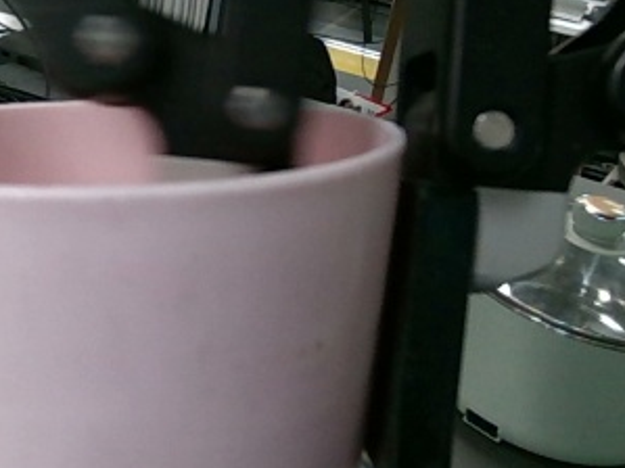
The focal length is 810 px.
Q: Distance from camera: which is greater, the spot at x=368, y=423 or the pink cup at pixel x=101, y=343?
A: spot at x=368, y=423
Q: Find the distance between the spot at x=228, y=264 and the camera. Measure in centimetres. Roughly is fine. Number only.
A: 8
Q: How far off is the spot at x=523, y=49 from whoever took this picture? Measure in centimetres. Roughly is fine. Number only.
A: 11
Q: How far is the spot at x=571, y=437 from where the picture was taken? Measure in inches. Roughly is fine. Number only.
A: 27
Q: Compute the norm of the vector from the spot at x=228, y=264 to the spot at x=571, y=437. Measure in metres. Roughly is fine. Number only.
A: 0.66
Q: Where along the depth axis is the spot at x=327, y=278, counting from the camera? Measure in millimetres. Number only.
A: 86
